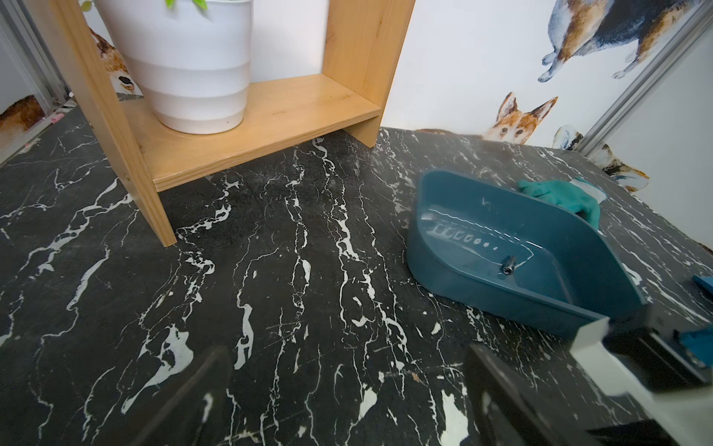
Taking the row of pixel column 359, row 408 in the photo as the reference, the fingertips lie above it.
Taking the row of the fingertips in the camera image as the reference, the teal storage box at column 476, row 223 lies above it.
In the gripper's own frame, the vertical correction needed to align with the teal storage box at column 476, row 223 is 8.9 centimeters down.
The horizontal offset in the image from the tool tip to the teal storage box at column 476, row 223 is 19.2 centimeters to the right.
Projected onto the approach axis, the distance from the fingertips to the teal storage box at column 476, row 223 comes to 26.7 centimeters.
